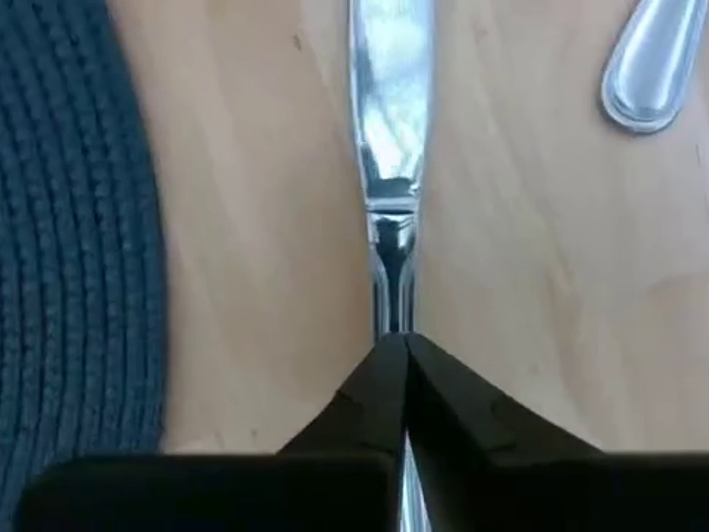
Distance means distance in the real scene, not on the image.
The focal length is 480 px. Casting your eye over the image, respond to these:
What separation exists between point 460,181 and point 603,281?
0.146 ft

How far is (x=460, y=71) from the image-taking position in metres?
0.112

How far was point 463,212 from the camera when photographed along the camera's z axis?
0.116 m

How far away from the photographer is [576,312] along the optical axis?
11.9 cm

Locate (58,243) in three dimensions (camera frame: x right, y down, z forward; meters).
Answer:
(-0.071, -0.006, 0.114)

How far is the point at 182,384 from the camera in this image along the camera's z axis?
0.118 meters

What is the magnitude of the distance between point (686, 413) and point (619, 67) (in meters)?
0.090

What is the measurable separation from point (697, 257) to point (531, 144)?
5.2cm

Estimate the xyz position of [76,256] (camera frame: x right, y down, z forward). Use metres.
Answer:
(-0.067, -0.002, 0.114)

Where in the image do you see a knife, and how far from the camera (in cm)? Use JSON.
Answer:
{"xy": [390, 89], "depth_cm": 11.1}

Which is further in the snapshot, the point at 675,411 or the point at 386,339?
the point at 675,411

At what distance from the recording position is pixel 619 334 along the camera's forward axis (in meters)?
0.120

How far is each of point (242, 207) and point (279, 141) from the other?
18 millimetres

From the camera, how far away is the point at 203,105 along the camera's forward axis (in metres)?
0.111

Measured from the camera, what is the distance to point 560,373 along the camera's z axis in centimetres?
12.1

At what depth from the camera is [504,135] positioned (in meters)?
0.114
